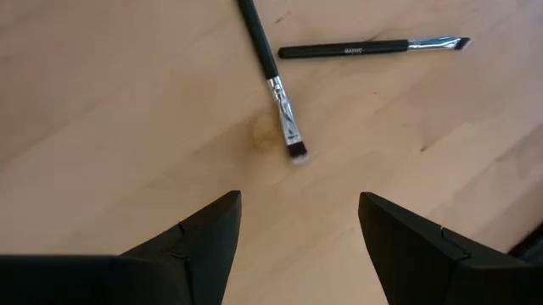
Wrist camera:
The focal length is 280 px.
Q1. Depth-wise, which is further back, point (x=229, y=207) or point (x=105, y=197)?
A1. point (x=105, y=197)

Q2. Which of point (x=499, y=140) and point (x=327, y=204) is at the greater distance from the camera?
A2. point (x=499, y=140)

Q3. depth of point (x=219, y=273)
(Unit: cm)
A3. 8.0

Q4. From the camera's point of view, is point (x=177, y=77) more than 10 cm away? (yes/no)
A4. Yes.

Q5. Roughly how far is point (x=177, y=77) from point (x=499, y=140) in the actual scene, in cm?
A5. 24.7

